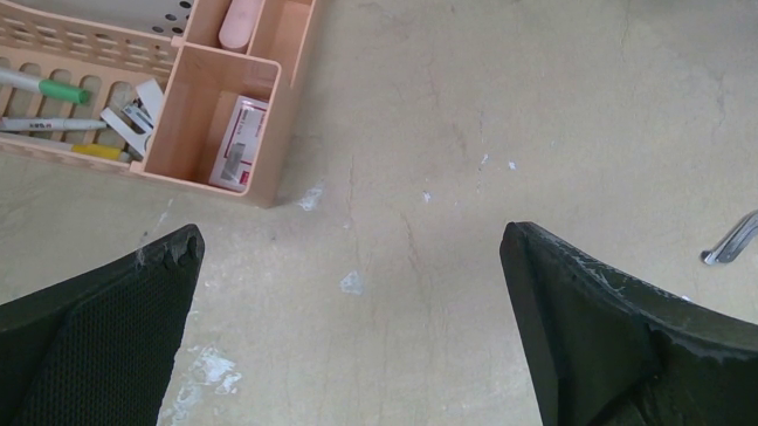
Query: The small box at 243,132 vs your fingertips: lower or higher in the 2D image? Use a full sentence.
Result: In the 2D image, the small box at 243,132 appears higher than the fingertips.
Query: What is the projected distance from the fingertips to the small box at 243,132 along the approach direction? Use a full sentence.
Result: The approach depth from the fingertips to the small box at 243,132 is about 17.3 centimetres.
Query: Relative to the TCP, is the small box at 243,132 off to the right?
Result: nope
